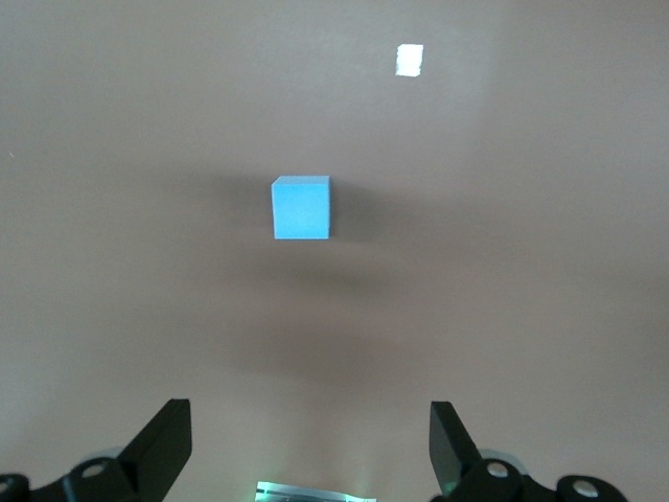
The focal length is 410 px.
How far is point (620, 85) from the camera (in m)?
0.447
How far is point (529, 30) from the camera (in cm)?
43.0
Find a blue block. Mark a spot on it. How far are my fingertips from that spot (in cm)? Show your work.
Where the fingertips would meet: pixel (312, 408), depth: about 16.4 cm
Blue block: pixel (300, 198), depth: about 43.5 cm
Ahead = object depth - fingertip depth = 43.5 - 16.4 = 27.1 cm
Right of the fingertips: about -3.0 cm
Down from the fingertips: about -12.4 cm
Total distance = sqrt(ahead^2 + right^2 + down^2) = sqrt(27.1^2 + (-3.0)^2 + (-12.4)^2) = 30.0 cm
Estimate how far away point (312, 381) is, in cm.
58.3
